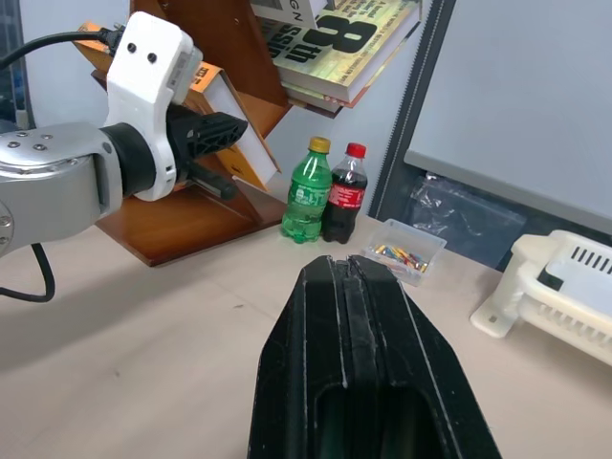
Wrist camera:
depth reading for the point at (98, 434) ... 260 millimetres.
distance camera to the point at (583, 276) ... 555 millimetres.
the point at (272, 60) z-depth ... 485 millimetres.
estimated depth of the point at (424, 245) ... 618 millimetres.
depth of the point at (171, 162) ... 271 millimetres.
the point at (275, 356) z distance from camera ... 67 millimetres.
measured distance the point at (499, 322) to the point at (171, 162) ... 453 millimetres.
